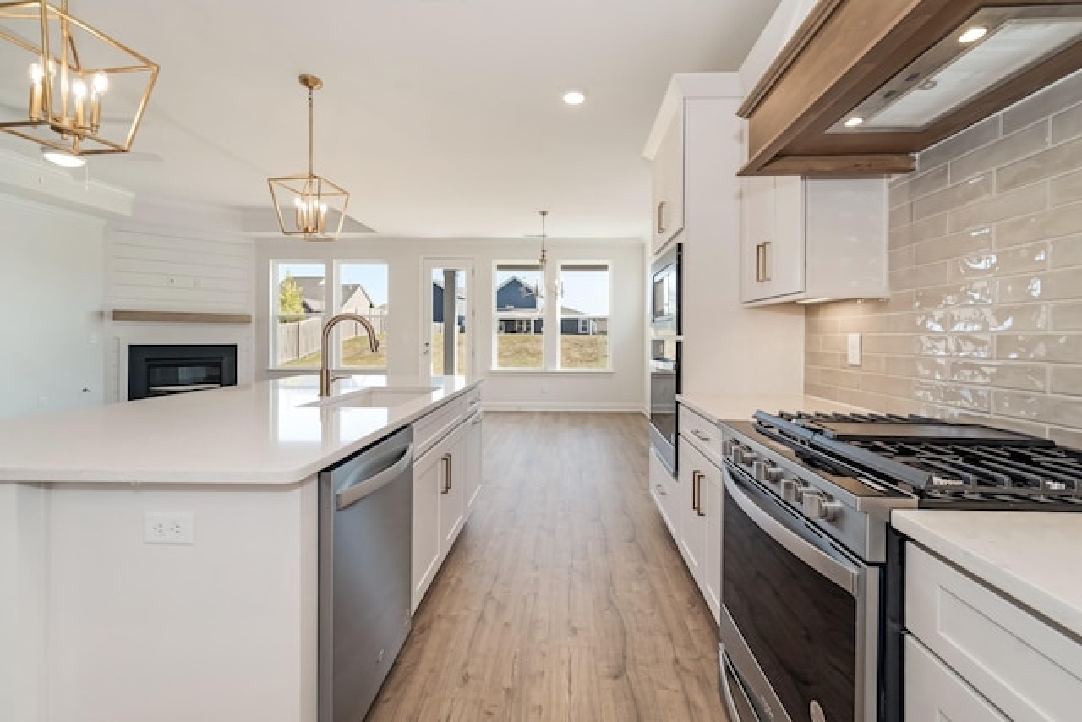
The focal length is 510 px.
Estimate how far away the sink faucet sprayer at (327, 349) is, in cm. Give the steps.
Endpoints: (319, 394), (378, 339)
True size ≈ 38.7 cm
Size in pixels = √((378 − 319)² + (394 − 339)²) = 81 px
Distance = focal length × true size ÷ size in pixels = 510 × 38.7 ÷ 81 = 243.7 cm
